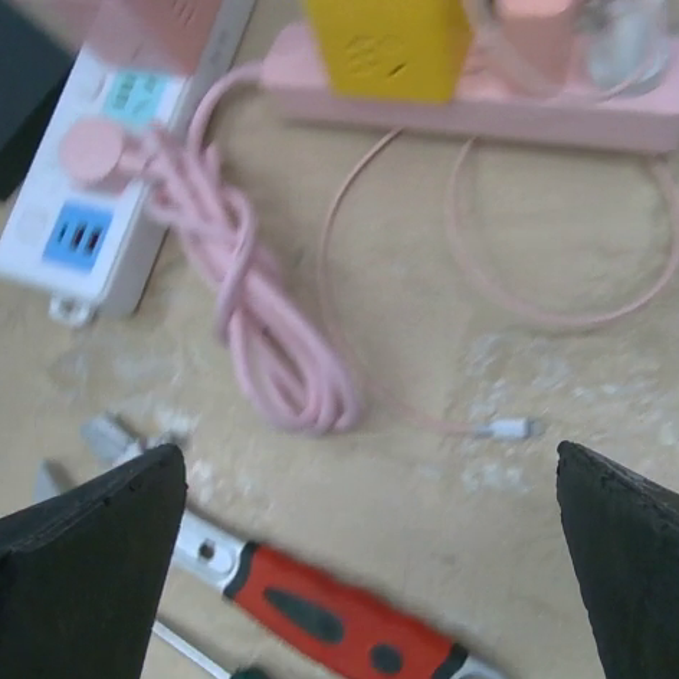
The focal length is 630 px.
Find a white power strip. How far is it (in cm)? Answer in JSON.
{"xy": [79, 245], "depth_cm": 32.0}
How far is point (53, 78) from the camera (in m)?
0.36
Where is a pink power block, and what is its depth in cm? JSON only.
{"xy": [147, 35], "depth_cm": 29.9}
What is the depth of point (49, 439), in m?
0.34
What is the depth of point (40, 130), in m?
0.36
